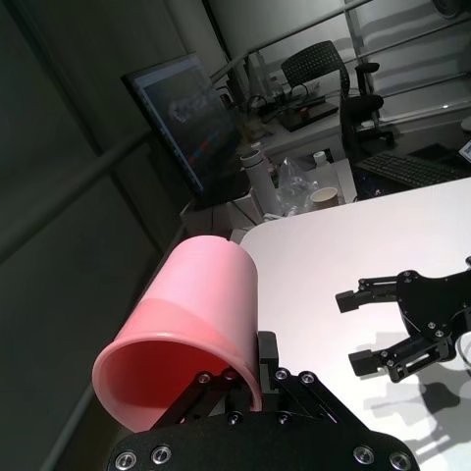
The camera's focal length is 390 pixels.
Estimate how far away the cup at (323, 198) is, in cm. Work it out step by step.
Real size ≈ 7.1 cm
Endpoints: (311, 201), (337, 195)
Size in the image = sqrt((337 - 311)^2 + (201 - 195)^2) = 27 px
Depth = focal length * real size / size in the image = 390 * 7.1 / 27 = 102.6 cm
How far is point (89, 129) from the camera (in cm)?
134.9
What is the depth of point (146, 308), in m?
0.151
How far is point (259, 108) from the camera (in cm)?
220.4
